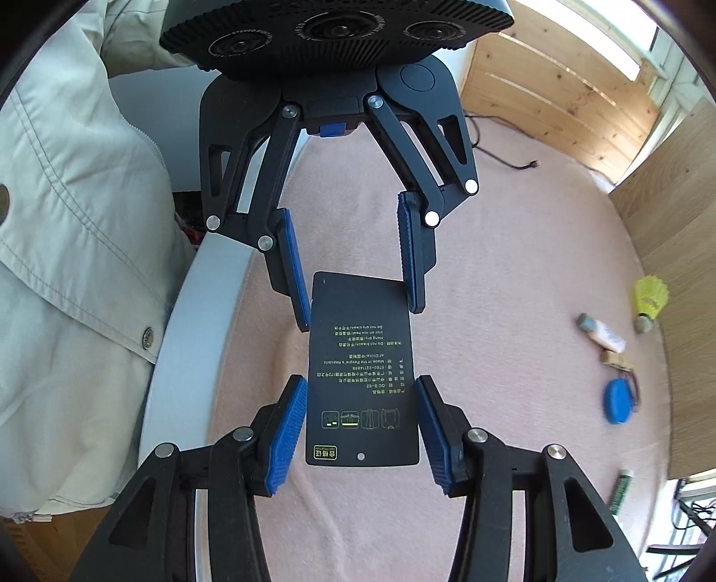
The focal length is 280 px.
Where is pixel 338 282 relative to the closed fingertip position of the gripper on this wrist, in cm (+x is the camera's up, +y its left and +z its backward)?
(5.1, 1.2, -1.4)

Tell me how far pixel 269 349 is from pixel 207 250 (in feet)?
0.370

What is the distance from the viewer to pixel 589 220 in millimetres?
301

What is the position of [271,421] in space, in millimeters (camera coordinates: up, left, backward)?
(-36, 28, -81)

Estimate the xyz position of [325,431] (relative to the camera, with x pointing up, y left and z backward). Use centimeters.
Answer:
(-5.3, 1.5, -11.3)

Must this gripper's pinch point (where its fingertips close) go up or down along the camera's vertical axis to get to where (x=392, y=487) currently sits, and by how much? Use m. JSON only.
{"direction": "down", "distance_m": 0.078}

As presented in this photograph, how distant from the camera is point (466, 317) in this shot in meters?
0.209

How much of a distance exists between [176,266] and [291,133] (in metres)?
0.177

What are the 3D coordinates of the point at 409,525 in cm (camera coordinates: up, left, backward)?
(-14.2, -3.3, -14.0)

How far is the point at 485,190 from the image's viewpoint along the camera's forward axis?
0.931 ft

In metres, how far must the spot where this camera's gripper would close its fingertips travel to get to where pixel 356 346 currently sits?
0.020

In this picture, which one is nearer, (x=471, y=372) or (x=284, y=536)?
(x=284, y=536)

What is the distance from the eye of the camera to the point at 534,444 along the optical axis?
0.167 m

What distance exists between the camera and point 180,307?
19.1cm

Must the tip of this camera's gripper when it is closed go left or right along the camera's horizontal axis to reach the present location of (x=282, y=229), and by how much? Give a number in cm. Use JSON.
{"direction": "left", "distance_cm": 3.4}

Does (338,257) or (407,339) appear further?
(338,257)

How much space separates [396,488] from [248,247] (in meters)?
0.218

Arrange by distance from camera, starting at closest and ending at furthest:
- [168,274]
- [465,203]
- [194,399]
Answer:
1. [194,399]
2. [168,274]
3. [465,203]

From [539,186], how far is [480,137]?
12.5 cm

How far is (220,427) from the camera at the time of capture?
0.158 metres

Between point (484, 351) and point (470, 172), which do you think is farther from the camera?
point (484, 351)

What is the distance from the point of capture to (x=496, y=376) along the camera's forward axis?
18.9 cm

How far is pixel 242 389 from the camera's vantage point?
171 mm

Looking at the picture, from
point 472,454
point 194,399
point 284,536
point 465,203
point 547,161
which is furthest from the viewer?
point 547,161

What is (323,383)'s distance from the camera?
0.401 ft

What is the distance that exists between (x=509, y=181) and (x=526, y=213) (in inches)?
2.33

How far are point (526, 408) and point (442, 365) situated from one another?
3.24 inches
